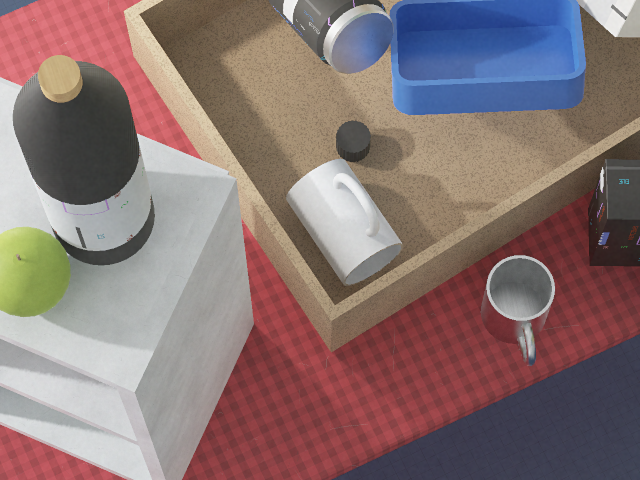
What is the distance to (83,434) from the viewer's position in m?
2.19

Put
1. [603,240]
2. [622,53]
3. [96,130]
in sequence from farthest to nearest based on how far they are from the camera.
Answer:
[622,53], [603,240], [96,130]

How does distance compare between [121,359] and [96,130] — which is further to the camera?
[121,359]

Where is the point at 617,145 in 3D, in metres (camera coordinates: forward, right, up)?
(2.190, 0.305, 0.097)

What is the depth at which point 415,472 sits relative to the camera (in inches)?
121.98

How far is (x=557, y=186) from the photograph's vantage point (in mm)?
2191

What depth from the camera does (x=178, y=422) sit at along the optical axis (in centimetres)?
203.5

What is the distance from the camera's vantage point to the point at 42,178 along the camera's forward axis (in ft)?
5.30

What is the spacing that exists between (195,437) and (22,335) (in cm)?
43.0

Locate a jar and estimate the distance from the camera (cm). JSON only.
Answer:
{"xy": [340, 30], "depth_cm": 214.9}

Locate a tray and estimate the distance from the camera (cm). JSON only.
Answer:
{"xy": [486, 56], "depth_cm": 223.7}

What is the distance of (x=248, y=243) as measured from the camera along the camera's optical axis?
2277 mm

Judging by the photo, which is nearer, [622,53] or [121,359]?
[121,359]

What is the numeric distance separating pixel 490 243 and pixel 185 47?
1.331 feet

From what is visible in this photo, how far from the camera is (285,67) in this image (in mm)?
2337

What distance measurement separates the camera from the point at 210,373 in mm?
2103

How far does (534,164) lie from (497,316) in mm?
209

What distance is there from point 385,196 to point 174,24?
0.29 m

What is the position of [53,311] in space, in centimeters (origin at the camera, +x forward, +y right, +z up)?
(178.5, -22.3, -6.0)
